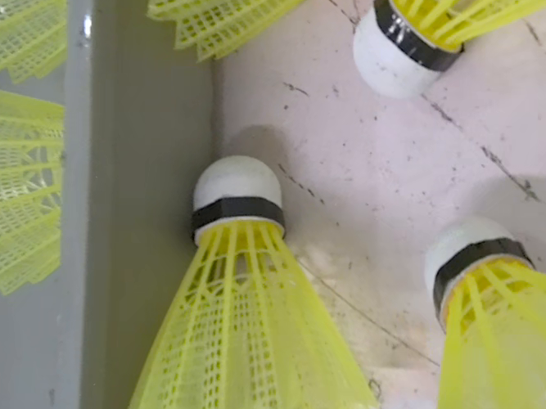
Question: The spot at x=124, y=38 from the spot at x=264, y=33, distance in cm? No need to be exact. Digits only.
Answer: 5

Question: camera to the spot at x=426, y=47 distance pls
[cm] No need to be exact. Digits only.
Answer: 13

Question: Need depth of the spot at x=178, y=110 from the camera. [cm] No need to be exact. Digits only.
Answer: 17

